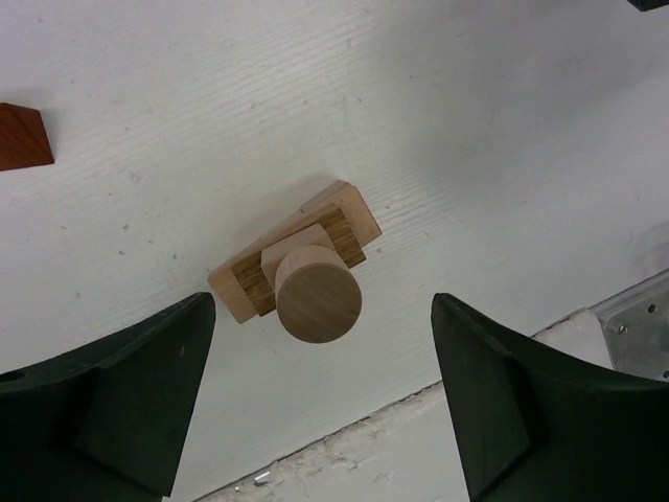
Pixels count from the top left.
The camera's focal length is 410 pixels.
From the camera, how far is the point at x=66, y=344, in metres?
Roughly 0.243 metres.
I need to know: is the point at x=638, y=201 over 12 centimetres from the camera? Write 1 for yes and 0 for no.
1
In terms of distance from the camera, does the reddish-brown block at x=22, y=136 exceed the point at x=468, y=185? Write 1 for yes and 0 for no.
0
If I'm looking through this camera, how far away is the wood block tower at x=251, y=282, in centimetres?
It's roughly 19.5 centimetres from the lens.
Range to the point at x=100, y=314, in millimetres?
243 millimetres.
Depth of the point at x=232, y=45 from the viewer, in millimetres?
It's about 222 millimetres away.
